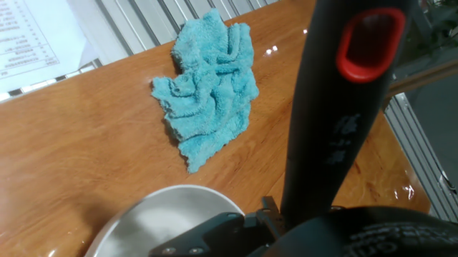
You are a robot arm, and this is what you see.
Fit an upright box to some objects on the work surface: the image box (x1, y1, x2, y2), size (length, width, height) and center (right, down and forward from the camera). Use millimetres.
1. turquoise cloth: [152, 9, 258, 173], [239, 137, 39], [-23, -61, 449] mm

